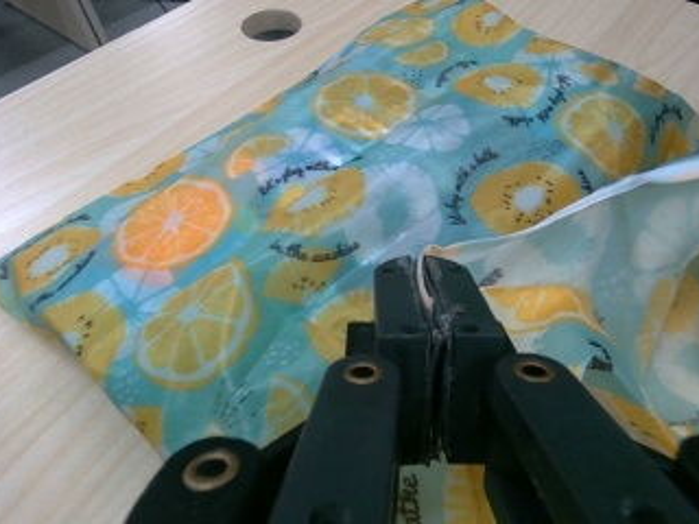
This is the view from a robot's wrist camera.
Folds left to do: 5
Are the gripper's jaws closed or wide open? The jaws are closed, pinching the edge of the fabric.
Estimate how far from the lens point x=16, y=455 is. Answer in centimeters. 20.5 cm
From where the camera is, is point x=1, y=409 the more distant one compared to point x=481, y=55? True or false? false
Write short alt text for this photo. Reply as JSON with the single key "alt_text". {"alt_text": "A black gripper pinching the edge of a teal fabric item printed with citrus and kiwi slices on a light wooden table"}
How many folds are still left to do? There are 5 folds left to do.
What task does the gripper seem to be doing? Folding or unfolding a cloth
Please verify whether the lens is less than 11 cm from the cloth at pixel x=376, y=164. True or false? false
